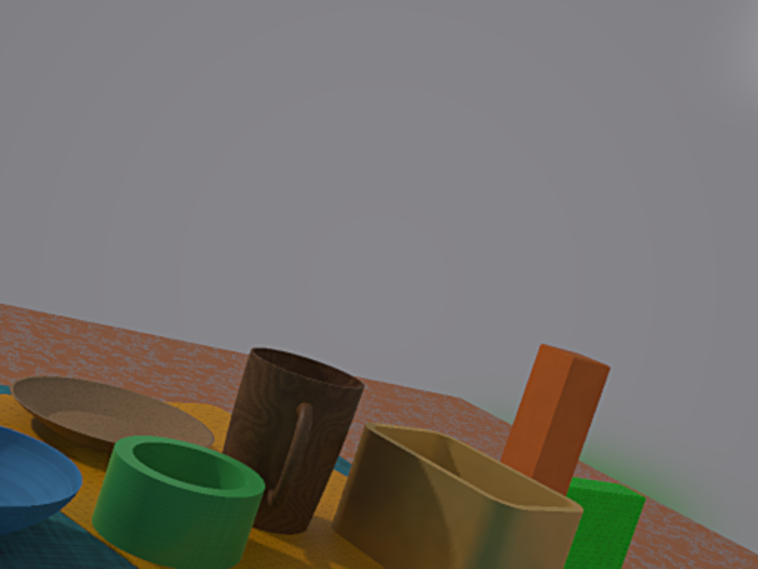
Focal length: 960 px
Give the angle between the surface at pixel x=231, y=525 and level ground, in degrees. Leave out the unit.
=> 90
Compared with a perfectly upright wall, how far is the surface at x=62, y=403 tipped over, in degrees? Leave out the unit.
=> 65
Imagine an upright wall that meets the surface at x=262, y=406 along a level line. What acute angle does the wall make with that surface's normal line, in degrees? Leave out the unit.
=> 88
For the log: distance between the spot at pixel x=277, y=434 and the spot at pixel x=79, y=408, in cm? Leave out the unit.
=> 23.2
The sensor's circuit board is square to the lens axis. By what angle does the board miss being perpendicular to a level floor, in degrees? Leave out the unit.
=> 3
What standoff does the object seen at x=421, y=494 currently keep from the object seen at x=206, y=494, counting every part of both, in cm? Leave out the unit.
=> 10.5
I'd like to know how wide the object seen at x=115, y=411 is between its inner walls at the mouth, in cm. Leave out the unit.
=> 16.1
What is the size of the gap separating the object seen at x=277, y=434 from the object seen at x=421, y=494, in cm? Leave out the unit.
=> 1.5
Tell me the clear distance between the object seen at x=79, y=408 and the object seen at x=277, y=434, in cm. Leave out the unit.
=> 3.0
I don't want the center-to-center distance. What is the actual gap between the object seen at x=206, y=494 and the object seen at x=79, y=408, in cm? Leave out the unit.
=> 5.5
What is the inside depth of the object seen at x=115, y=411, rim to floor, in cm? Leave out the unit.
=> 1.8
